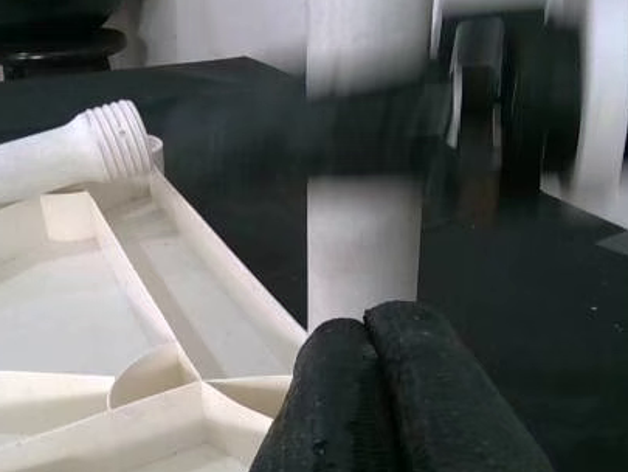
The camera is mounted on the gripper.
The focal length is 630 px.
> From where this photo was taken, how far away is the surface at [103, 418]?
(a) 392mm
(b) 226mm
(b)
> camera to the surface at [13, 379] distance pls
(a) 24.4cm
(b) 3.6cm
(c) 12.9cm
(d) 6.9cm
(a)
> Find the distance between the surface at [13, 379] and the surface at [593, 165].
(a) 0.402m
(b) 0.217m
(b)
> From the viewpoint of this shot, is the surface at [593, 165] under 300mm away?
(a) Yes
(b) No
(a)
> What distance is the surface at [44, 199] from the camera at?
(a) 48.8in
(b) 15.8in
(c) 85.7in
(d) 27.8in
(b)
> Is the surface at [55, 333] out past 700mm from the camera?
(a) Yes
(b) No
(b)
